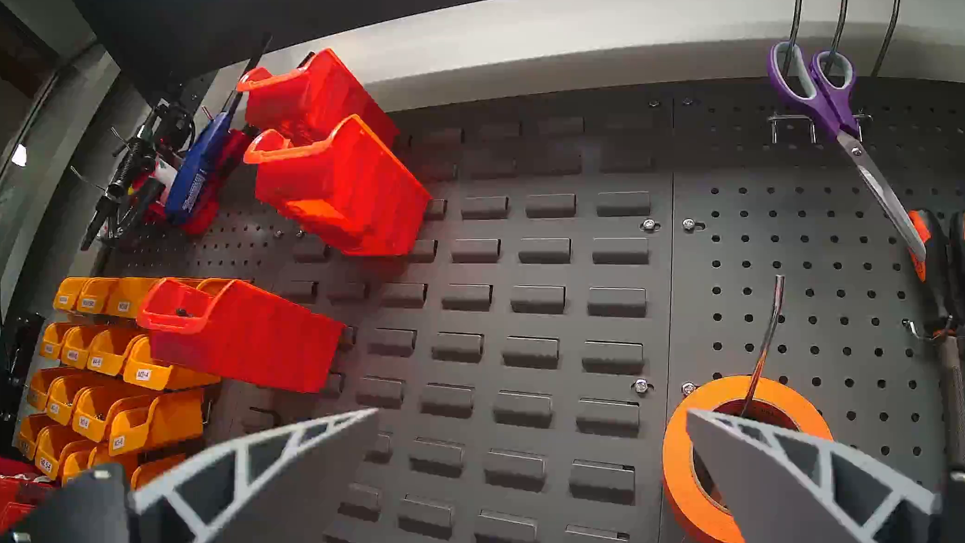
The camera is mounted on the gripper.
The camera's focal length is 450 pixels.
The estimated width of the red bin at pixel (234, 332) is 0.078 meters.
The z-distance from the camera to the orange tape roll is 0.296 meters.
A ruler laid along the red bin at pixel (234, 332) would read about 0.177 meters.
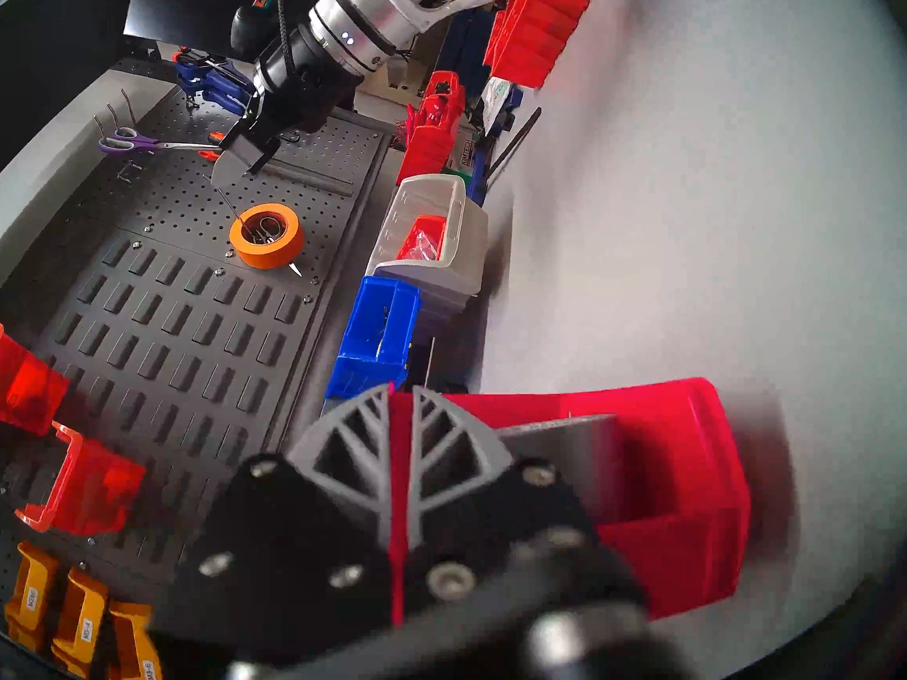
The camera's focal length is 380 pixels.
The estimated width of the tape roll is 0.110 meters.
The z-distance from the camera to the tape roll is 0.592 meters.
